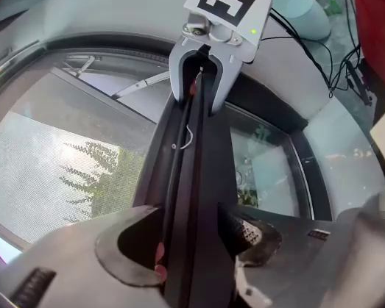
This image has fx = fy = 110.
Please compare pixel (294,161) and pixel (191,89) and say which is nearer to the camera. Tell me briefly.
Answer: In the depth comparison of pixel (294,161) and pixel (191,89), the closer one is pixel (191,89).
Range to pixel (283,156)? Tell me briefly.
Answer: The distance from the camera to pixel (283,156) is 21.5 inches.
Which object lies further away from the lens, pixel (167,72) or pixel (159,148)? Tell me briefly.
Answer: Between pixel (167,72) and pixel (159,148), the greater distance from the camera belongs to pixel (167,72).
